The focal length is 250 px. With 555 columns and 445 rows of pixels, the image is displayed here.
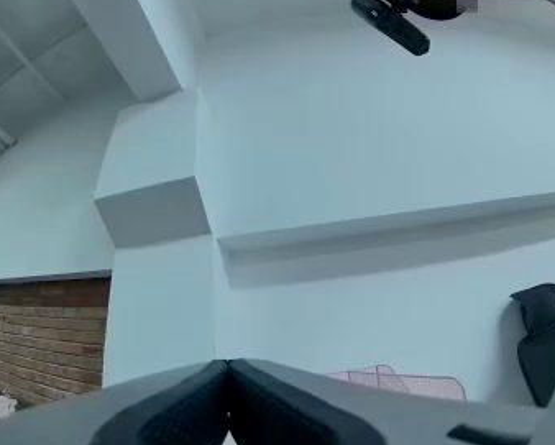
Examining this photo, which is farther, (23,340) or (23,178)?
(23,178)

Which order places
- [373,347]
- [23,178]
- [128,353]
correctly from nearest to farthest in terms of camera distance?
[128,353]
[373,347]
[23,178]

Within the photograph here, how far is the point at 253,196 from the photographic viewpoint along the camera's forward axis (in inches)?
34.91

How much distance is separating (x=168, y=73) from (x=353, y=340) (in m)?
1.248

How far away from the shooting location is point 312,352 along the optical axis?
78.1 centimetres

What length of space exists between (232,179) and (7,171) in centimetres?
210.6

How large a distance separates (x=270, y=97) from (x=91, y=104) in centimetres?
144.5

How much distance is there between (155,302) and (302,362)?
1.744ft

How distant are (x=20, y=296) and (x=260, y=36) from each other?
227.3 cm

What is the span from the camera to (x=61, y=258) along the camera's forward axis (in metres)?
0.884

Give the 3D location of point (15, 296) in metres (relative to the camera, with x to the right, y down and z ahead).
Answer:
(-1.573, 0.444, 0.948)

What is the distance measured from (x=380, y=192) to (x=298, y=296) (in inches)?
17.95

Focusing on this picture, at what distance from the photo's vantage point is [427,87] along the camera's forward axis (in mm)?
1092

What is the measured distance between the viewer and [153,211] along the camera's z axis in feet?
2.510

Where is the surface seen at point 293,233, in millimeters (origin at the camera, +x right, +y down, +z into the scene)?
(54, 39, 861)

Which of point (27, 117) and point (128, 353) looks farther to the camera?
point (27, 117)

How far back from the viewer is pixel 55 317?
2.914 ft

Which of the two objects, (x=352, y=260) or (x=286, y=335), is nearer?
(x=286, y=335)

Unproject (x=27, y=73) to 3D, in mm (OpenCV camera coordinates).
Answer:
(-2011, -1350, 1258)

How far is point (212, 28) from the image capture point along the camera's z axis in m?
1.549

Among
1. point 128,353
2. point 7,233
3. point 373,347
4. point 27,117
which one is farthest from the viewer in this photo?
point 27,117

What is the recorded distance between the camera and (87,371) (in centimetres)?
77.7

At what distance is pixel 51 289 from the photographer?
958mm
